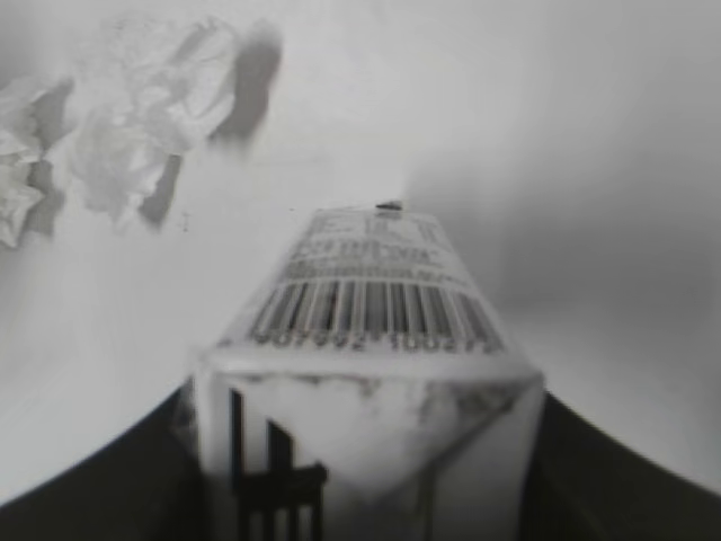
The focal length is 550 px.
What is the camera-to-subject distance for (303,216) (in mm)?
238

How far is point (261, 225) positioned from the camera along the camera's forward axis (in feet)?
0.80

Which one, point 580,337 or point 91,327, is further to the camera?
point 91,327

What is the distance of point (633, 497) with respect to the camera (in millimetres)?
60

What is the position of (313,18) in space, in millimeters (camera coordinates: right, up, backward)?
(-19, 88, -211)

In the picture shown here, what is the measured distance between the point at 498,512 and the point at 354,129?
0.562 ft

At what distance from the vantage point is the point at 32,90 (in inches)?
9.32

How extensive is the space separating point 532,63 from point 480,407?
166mm

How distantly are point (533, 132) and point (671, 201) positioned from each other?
58mm

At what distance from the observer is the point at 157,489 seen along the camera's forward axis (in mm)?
64

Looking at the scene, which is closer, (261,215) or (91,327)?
(261,215)

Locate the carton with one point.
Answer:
[372,338]

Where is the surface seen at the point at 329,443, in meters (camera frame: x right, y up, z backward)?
(-0.004, -0.024, -0.069)

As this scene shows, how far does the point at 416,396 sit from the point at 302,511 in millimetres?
22

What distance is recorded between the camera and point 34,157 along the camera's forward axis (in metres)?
0.23

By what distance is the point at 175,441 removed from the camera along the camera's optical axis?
7.6cm

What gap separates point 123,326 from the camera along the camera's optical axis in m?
0.27

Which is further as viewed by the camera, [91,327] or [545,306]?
[91,327]
